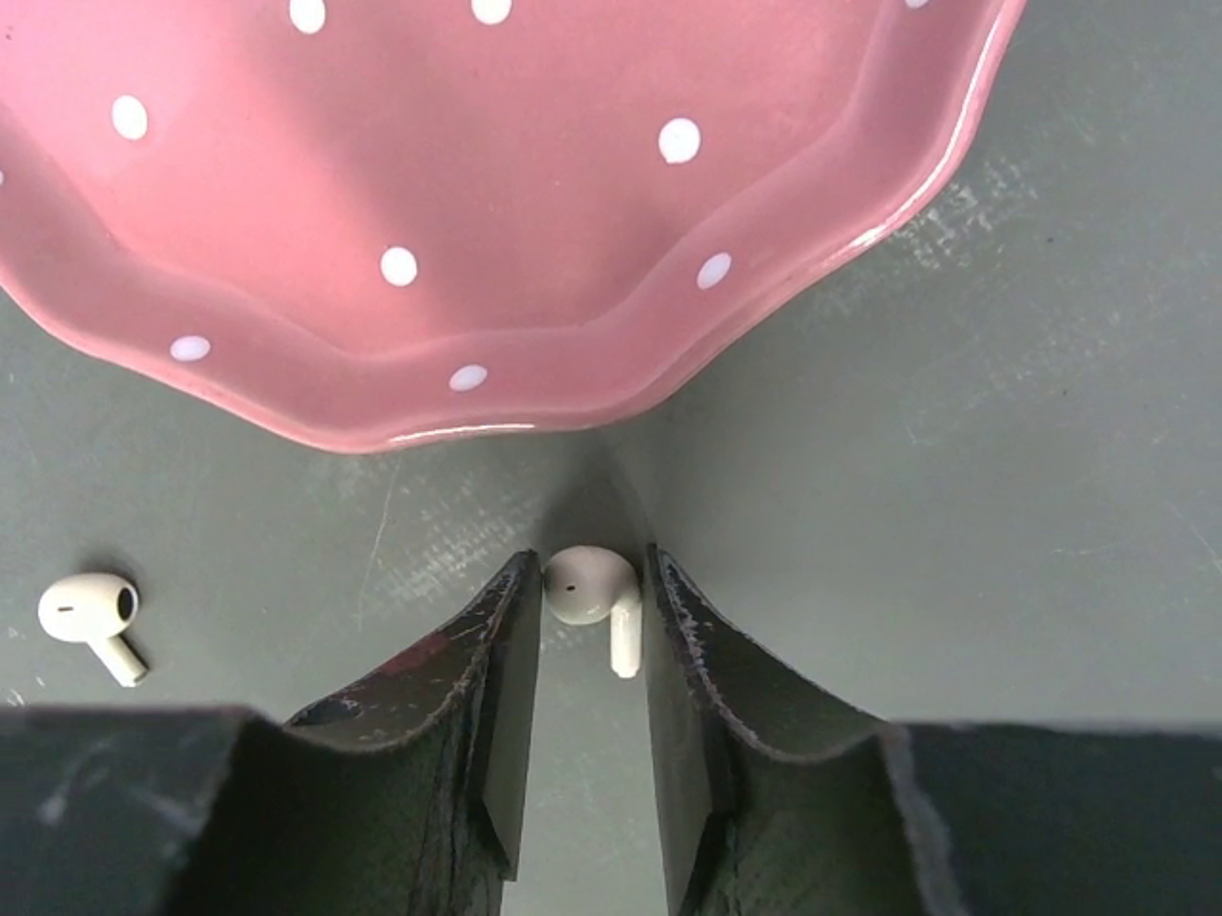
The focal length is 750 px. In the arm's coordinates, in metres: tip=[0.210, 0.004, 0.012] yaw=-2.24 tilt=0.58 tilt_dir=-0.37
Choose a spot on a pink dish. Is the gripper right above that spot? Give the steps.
Pink dish: pixel (388, 224)
Where the gripper would land: (592, 565)
Offset right in the picture ≈ -0.034 m
Offset up in the picture ≈ 0.065 m
Picture right, in the arm's axes = (cos(yaw), sin(yaw)) = (cos(-2.24), sin(-2.24)) = (-0.620, -0.784)
Picture up, in the arm's axes = (-sin(yaw), cos(yaw)) = (0.784, -0.620)
Move = offset right × picture right + offset up × picture up = -0.034 × (-0.620, -0.784) + 0.065 × (0.784, -0.620) = (0.072, -0.014) m
New position = tip + move = (0.210, 0.004) + (0.072, -0.014) = (0.282, -0.010) m
Length of the move = √(0.072² + (-0.014)²) = 0.073 m
Lined up (within 0.02 m)? 0.073 ≥ 0.02, so no
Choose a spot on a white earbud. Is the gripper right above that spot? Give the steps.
White earbud: pixel (90, 609)
Where the gripper would land: (592, 565)
Offset right in the picture ≈ -0.111 m
Offset up in the picture ≈ -0.018 m
Picture right, in the arm's axes = (cos(yaw), sin(yaw)) = (cos(-2.24), sin(-2.24)) = (-0.620, -0.784)
Picture up, in the arm's axes = (-sin(yaw), cos(yaw)) = (0.784, -0.620)
Move = offset right × picture right + offset up × picture up = -0.111 × (-0.620, -0.784) + (-0.018) × (0.784, -0.620) = (0.055, 0.098) m
New position = tip + move = (0.210, 0.004) + (0.055, 0.098) = (0.265, 0.102) m
Length of the move = √(0.055² + 0.098²) = 0.112 m
Lined up (within 0.02 m)? 0.112 ≥ 0.02, so no
